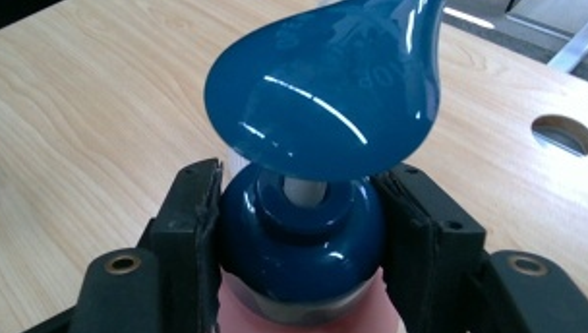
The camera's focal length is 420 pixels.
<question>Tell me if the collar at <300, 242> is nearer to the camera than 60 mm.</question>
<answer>no</answer>
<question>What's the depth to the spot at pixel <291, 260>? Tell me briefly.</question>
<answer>81 mm, roughly.</answer>
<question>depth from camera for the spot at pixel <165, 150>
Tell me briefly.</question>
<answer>About 363 mm from the camera.</answer>
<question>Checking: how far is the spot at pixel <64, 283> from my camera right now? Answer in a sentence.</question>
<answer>The depth is 284 mm.</answer>
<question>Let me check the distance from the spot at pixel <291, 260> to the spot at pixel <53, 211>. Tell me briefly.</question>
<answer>roughly 307 mm</answer>
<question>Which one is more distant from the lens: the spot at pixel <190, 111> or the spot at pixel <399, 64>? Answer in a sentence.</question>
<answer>My answer is the spot at pixel <190, 111>.</answer>
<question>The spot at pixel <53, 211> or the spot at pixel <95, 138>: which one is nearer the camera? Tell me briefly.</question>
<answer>The spot at pixel <53, 211>, I think.</answer>
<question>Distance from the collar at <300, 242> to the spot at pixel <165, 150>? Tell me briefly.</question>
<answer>About 306 mm, straight-line.</answer>
